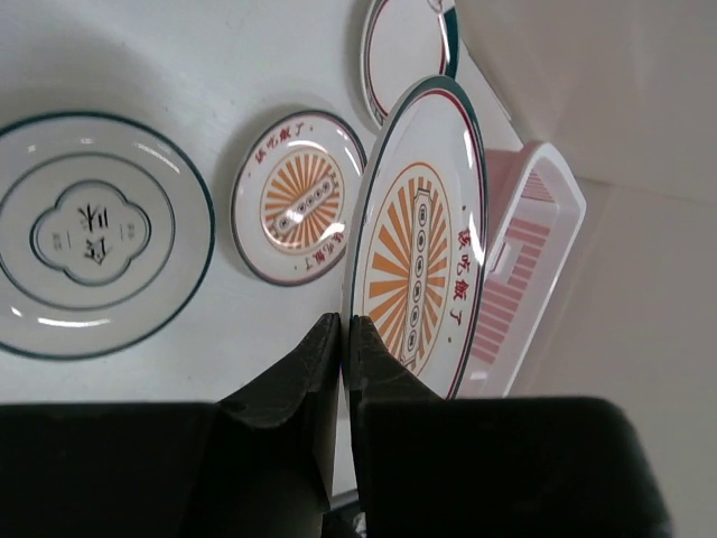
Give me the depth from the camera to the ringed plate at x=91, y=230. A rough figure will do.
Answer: ~31 cm
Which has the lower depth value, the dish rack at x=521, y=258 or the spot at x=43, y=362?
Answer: the spot at x=43, y=362
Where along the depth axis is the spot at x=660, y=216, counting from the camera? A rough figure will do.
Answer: ~82 cm
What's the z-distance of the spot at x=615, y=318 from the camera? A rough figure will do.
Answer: ~83 cm
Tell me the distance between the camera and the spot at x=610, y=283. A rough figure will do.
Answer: ~85 cm
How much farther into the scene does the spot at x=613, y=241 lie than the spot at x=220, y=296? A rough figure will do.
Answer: ~44 cm
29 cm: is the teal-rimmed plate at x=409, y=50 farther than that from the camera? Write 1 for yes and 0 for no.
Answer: 1
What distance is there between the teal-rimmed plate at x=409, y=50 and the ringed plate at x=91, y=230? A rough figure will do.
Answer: ~38 cm
